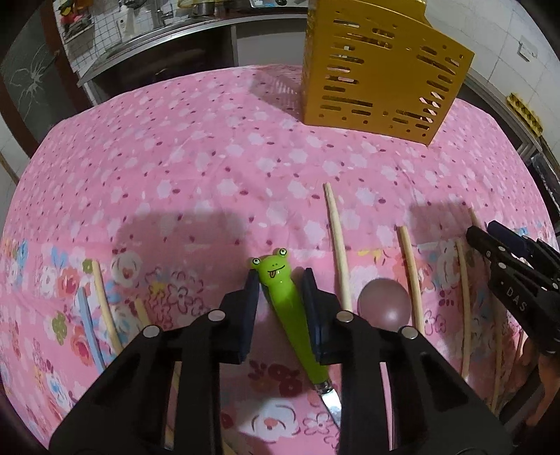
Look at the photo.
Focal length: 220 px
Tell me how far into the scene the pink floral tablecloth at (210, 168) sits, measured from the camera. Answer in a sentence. The range from the camera to the pink floral tablecloth at (210, 168) is 161 millimetres.
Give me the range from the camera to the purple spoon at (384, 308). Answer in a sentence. Looking through the camera, the purple spoon at (384, 308) is about 115 millimetres away.
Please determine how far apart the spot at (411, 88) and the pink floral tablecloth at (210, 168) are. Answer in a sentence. The direct distance between the spot at (411, 88) and the pink floral tablecloth at (210, 168) works out to 191 millimetres.
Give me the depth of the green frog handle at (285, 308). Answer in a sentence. The green frog handle at (285, 308) sits 109 millimetres from the camera.
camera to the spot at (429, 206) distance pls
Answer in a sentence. The spot at (429, 206) has a depth from the camera of 153 millimetres.
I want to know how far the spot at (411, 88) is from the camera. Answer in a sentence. The spot at (411, 88) sits 140 millimetres from the camera.
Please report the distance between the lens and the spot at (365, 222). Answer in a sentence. Looking through the camera, the spot at (365, 222) is about 143 millimetres away.
